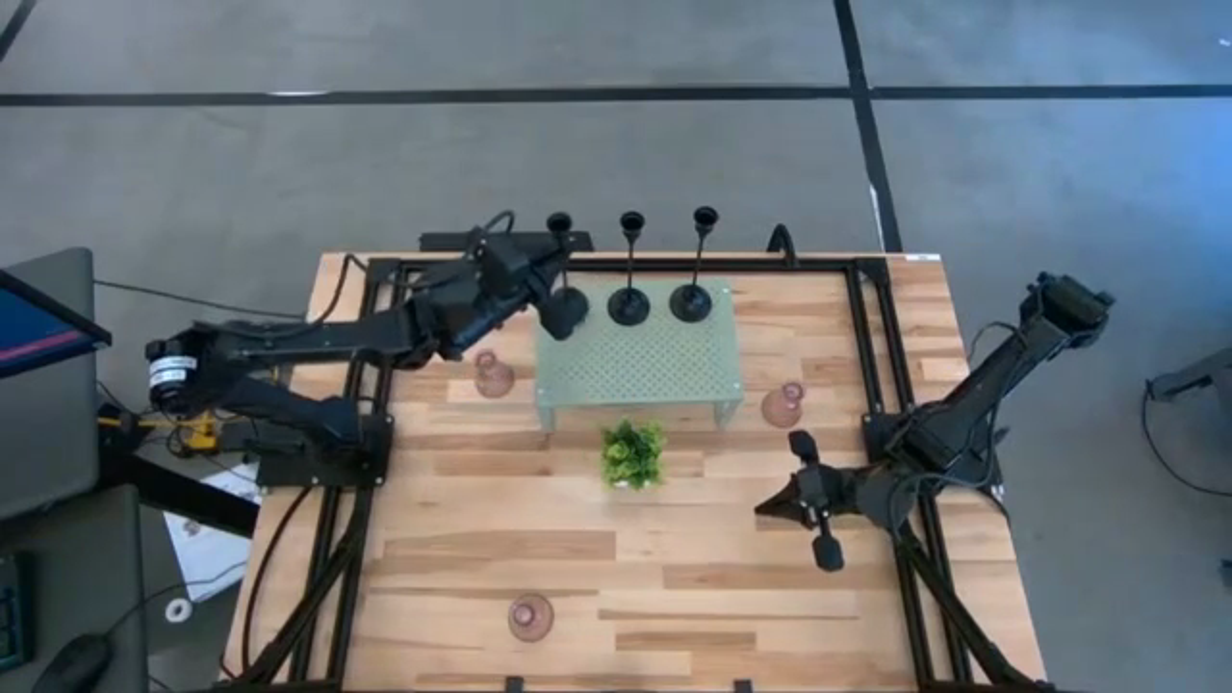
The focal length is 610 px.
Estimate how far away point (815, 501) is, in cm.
77.1
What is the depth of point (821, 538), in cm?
79.2
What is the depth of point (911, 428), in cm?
78.2
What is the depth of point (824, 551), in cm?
78.4
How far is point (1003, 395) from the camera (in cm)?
74.2
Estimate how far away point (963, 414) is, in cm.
75.9
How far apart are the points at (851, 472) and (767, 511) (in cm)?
13.0
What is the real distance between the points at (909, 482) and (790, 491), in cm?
17.6
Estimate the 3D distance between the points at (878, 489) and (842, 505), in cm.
6.3
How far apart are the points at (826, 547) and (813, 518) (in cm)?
5.0
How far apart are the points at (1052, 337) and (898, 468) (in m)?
0.23
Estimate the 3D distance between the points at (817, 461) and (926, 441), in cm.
15.6
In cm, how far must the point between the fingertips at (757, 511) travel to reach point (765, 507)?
1.5
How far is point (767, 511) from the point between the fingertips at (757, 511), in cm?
1.9
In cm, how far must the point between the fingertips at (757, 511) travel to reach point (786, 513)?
4.7
